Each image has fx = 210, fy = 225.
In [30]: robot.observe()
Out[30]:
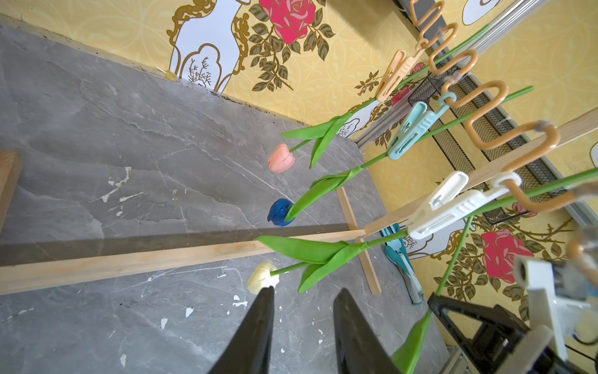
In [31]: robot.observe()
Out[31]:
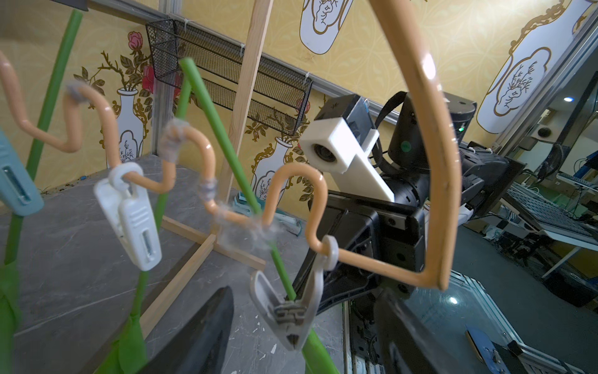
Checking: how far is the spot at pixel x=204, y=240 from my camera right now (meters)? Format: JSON {"estimate_m": 0.495}
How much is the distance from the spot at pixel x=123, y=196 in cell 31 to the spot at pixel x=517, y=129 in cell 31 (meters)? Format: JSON {"estimate_m": 0.867}
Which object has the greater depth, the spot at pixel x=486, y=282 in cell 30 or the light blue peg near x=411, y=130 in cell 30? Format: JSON {"estimate": "spot at pixel x=486, y=282 in cell 30"}
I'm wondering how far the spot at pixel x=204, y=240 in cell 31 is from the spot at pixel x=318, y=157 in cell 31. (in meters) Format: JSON {"estimate_m": 0.446}
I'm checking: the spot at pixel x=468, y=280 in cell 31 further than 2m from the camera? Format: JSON {"estimate": false}
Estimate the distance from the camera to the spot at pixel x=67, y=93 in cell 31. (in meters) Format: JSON {"estimate_m": 0.088}
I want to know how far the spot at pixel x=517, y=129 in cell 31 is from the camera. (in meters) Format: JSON {"estimate_m": 0.589}
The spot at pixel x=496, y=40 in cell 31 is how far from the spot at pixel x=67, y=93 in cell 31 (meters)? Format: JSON {"estimate_m": 0.814}
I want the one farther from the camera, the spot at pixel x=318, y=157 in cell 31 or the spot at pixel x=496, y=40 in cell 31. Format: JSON {"estimate": "spot at pixel x=496, y=40 in cell 31"}
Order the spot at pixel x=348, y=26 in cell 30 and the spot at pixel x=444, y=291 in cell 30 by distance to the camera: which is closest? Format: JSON {"estimate": "spot at pixel x=348, y=26 in cell 30"}
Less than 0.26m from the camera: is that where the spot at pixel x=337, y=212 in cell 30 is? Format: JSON {"estimate": false}
